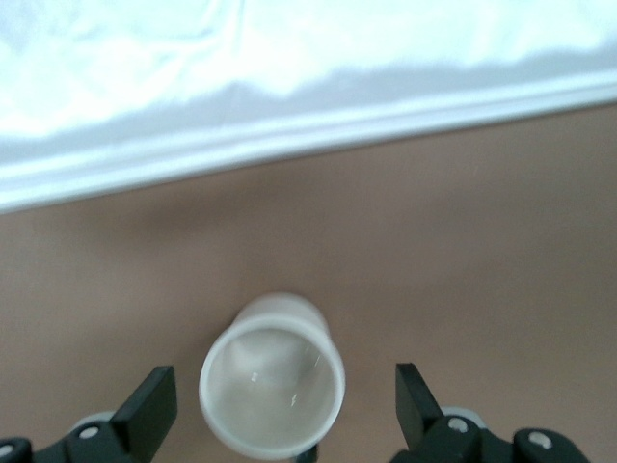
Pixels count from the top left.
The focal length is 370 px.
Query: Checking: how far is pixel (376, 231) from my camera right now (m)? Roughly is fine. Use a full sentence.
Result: The range from the camera to pixel (376, 231) is 0.32 m.
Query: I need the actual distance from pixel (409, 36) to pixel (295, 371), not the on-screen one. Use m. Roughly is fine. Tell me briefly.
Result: Straight-line distance, pixel (409, 36) to pixel (295, 371): 0.30 m.
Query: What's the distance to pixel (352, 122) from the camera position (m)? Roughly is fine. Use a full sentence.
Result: The picture puts pixel (352, 122) at a depth of 0.31 m.
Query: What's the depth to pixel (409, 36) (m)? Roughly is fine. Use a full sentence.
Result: Pixel (409, 36) has a depth from the camera of 0.31 m.
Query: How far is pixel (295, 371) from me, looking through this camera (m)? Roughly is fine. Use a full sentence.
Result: Pixel (295, 371) sits 0.31 m from the camera.
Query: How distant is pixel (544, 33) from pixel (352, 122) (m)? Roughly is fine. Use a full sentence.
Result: Pixel (544, 33) lies at a distance from pixel (352, 122) of about 0.18 m.
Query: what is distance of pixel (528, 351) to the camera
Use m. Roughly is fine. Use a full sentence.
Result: Pixel (528, 351) lies at roughly 0.33 m from the camera.
